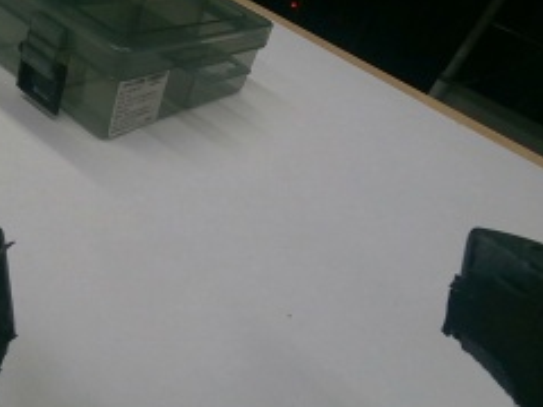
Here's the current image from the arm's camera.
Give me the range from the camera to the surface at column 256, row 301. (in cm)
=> 18.4 centimeters
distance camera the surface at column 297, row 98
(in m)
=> 0.349 meters
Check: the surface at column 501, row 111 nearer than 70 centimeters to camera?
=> no
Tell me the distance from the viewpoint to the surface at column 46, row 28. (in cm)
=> 20.2 centimeters
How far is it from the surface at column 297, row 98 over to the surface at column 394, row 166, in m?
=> 0.081 meters
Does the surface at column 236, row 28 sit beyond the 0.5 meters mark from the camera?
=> no
